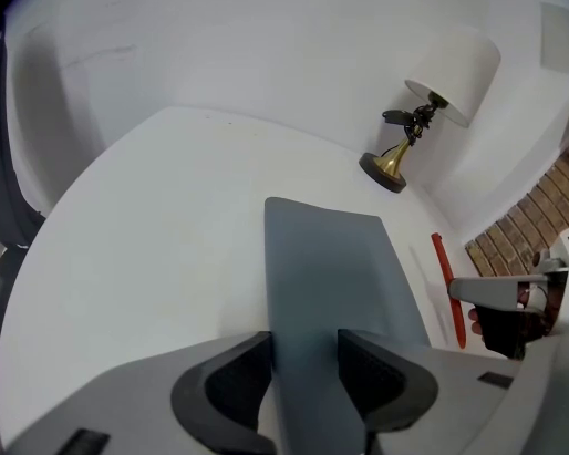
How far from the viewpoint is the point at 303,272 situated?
0.120 m

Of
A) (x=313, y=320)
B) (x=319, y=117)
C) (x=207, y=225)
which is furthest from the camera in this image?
(x=319, y=117)

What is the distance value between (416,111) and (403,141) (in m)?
0.073

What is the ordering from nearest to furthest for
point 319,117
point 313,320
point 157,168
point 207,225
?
point 313,320
point 207,225
point 157,168
point 319,117

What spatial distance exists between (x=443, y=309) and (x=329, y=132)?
0.453 metres

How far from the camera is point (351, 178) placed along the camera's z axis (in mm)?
301

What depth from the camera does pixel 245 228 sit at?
0.511 ft

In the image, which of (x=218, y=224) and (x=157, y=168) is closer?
(x=218, y=224)

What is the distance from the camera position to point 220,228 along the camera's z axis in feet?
0.487

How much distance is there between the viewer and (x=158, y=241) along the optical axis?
12.3cm

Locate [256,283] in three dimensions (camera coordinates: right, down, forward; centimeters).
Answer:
(-2.2, 4.3, 12.4)

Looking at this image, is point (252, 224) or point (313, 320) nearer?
point (313, 320)

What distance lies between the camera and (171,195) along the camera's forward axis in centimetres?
15.6

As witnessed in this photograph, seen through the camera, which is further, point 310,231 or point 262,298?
point 310,231

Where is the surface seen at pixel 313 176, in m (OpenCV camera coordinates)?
(0.045, -0.081, 0.258)

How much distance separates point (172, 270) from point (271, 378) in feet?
0.334

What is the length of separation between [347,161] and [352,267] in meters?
0.305

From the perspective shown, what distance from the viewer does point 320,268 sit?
0.406ft

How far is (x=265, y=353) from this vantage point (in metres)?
0.079

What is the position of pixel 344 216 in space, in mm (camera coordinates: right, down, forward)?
(61, -12, 163)

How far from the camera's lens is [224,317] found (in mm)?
102

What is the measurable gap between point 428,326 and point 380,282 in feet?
0.383

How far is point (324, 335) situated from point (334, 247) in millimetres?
71
